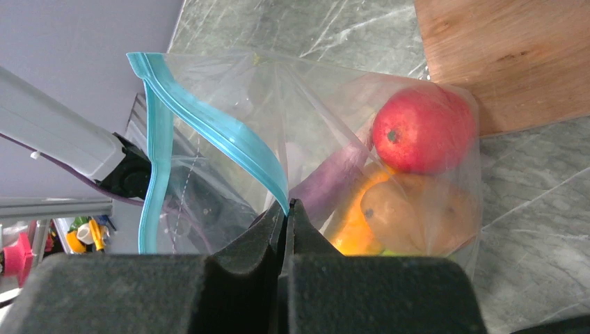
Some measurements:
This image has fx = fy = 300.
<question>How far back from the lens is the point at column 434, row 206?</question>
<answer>235 mm.</answer>
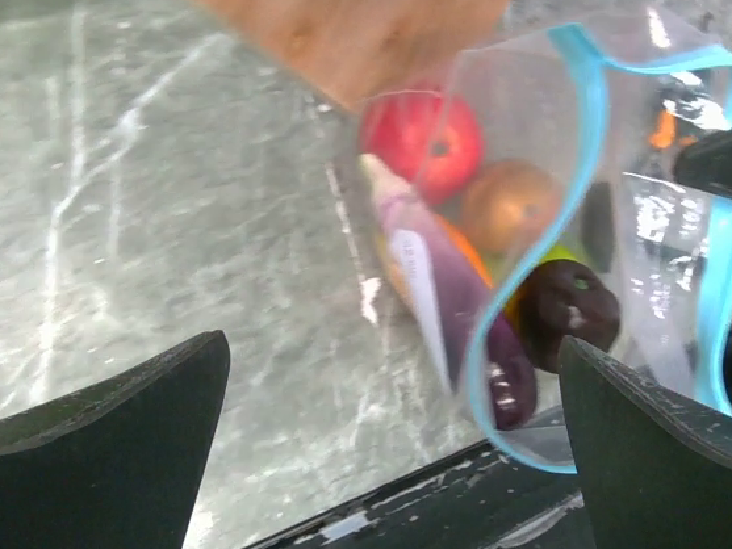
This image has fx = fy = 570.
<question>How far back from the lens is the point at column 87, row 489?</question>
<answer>89 mm.</answer>
